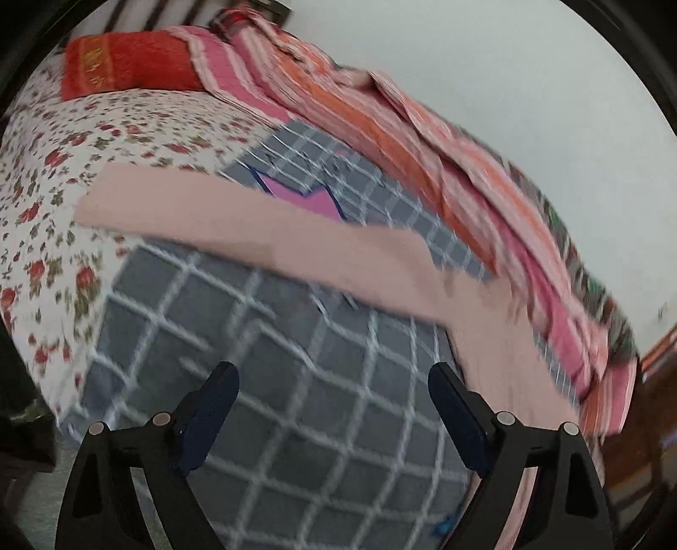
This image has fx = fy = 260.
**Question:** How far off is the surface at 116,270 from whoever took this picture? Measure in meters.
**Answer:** Looks like 0.106 m.

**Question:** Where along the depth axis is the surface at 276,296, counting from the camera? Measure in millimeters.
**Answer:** Estimated at 158 mm.

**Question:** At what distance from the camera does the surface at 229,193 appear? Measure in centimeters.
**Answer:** 18.2 cm or so.

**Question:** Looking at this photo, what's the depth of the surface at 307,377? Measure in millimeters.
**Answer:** 138 mm.

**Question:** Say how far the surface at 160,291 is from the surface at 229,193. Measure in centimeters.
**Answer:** About 10.2 cm.

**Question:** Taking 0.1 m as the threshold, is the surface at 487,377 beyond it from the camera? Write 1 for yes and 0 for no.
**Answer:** 1

